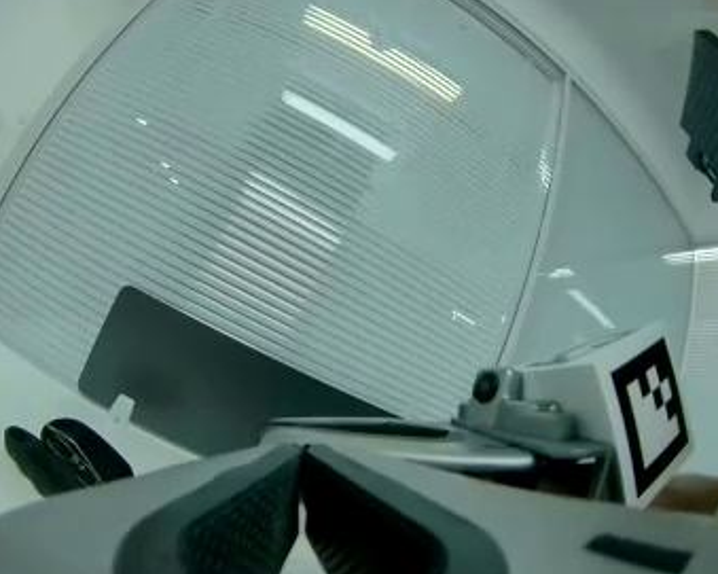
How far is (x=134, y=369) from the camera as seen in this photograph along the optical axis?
479 millimetres

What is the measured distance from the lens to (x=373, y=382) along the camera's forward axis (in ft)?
2.201

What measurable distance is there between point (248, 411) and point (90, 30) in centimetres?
112.3

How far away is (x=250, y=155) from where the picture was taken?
24.43 inches

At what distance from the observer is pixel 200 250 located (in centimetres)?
56.7

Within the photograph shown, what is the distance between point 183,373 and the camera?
511 mm

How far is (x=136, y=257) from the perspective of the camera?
52.0 centimetres

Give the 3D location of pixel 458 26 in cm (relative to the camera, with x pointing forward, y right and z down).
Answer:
(89.6, 35.9, -85.0)

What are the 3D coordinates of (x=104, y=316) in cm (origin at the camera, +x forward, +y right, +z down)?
(48.7, -47.7, 5.6)

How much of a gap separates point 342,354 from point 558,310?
673mm

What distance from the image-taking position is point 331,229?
0.669 m

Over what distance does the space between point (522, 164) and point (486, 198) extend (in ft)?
0.686

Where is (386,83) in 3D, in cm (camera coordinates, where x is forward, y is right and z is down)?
(76.3, 8.6, -52.5)

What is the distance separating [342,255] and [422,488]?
0.611m

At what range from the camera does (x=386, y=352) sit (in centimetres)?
68.7

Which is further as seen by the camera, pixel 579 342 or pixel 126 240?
pixel 579 342

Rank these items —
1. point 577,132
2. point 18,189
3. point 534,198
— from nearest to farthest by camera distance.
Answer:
point 18,189 < point 534,198 < point 577,132

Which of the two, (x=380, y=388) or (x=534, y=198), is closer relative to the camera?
(x=380, y=388)

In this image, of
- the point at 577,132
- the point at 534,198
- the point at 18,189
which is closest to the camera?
the point at 18,189

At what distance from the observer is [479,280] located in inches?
31.30

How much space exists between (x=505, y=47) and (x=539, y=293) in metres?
0.853

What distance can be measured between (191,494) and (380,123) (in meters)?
0.817

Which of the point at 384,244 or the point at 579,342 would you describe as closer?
the point at 384,244
